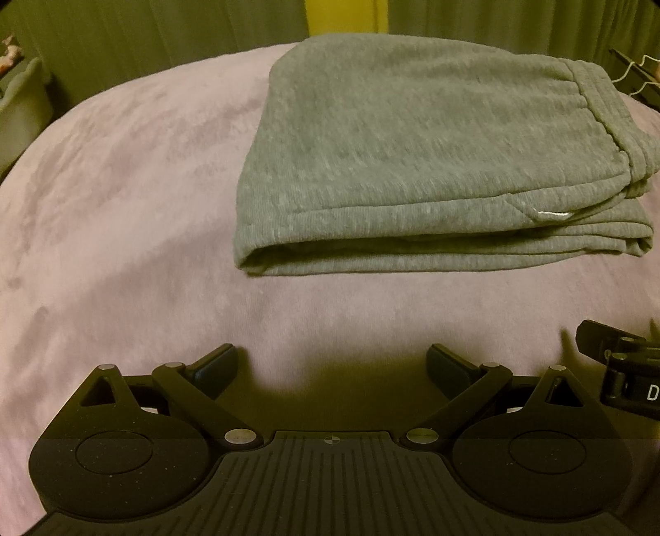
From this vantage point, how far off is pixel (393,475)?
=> 2.0 inches
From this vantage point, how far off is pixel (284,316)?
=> 6.6 inches
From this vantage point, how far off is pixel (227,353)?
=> 5.1 inches
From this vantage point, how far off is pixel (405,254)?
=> 6.9 inches
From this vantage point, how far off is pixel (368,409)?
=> 5.5 inches
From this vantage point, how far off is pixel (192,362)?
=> 6.0 inches
